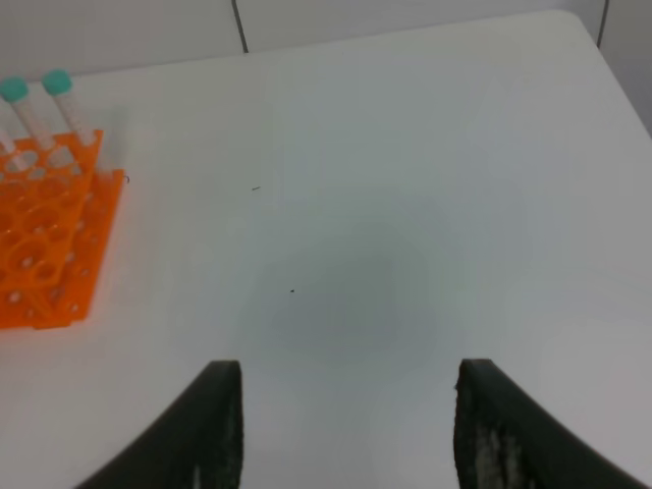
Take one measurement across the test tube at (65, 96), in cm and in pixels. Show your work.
Real span ≈ 6.7 cm
Endpoints: (50, 71), (94, 141)
Span in pixels = √((94 - 50)² + (141 - 71)²) = 83 px
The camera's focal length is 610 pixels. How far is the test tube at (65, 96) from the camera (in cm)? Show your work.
Depth = focal length · real span / span in pixels = 610 · 6.7 / 83 = 49.2 cm
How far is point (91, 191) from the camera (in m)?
0.520
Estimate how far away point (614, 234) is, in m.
0.460
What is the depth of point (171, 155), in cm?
58.4
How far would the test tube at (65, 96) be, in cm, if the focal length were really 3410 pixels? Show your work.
Depth = focal length · real span / span in pixels = 3410 · 6.7 / 83 = 275.3 cm
